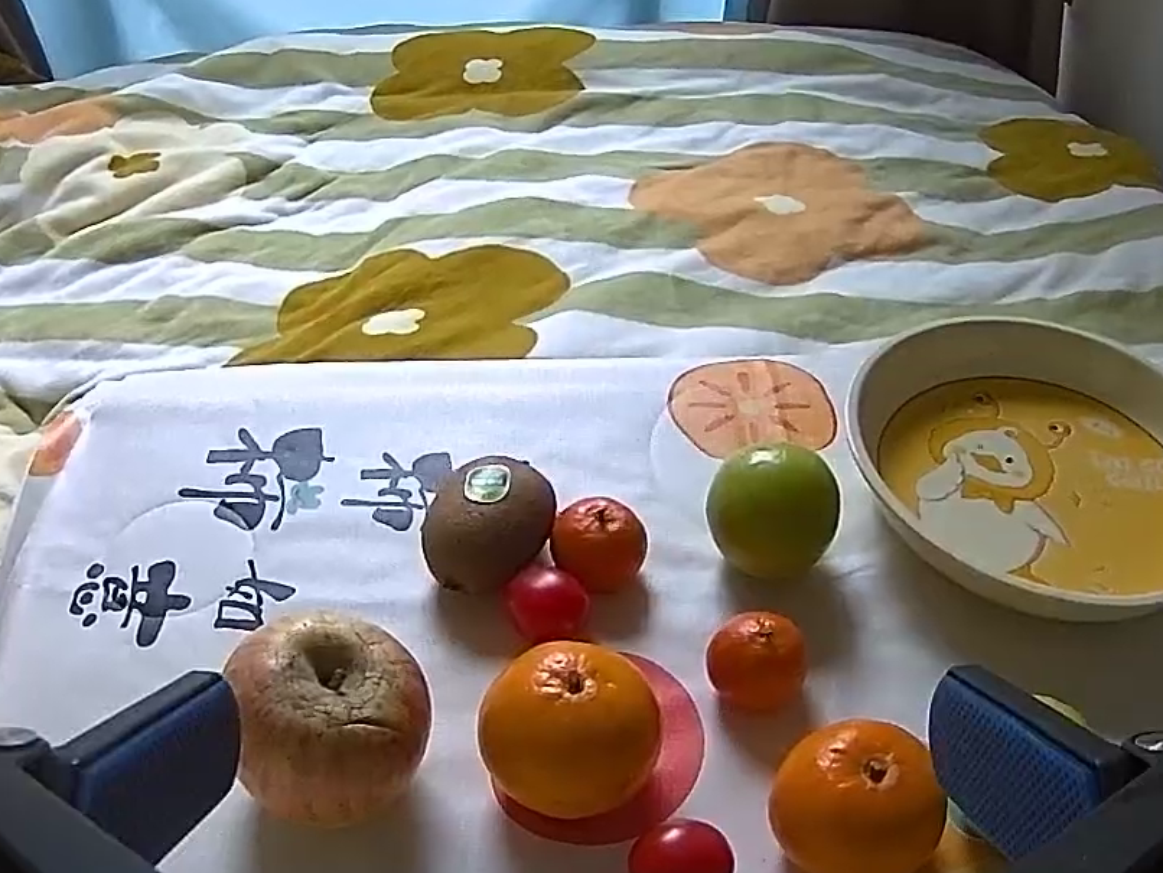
Does the kiwi stretch wider than 4.3 inches?
Answer:
No
Does the green apple stretch wider than 1 inch?
Answer:
Yes
Please give distance of the kiwi at (x=485, y=531) from the cherry tomato at (x=677, y=863). Report lengths in inches. Tell me briefly.
Answer:
Straight line: 6.1 inches.
